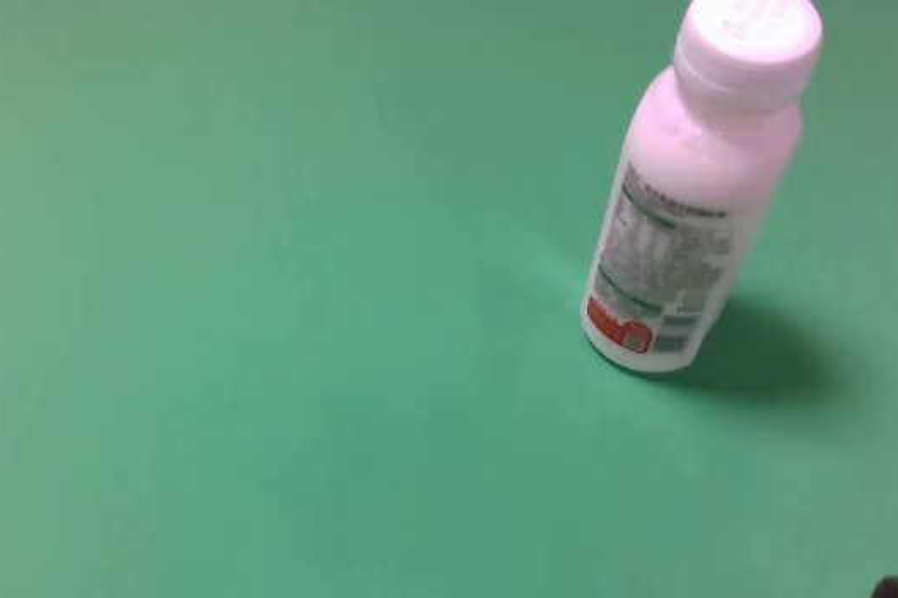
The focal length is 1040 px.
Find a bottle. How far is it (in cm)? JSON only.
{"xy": [687, 205], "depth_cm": 33.6}
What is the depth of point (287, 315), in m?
0.431
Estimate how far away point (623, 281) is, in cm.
38.0
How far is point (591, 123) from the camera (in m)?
0.493
